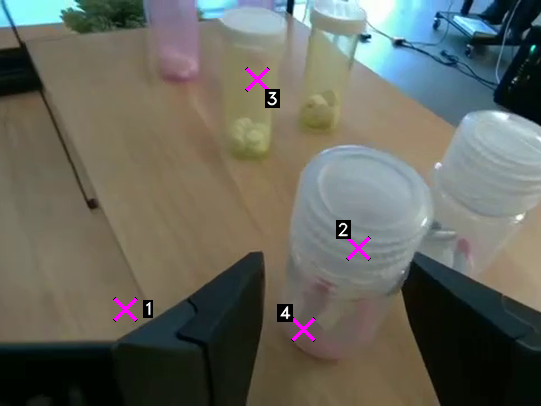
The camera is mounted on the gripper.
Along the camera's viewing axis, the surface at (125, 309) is 0.275 m out.
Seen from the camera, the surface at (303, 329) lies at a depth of 0.109 m.
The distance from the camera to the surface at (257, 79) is 0.149 m.
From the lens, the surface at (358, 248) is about 0.082 m away.
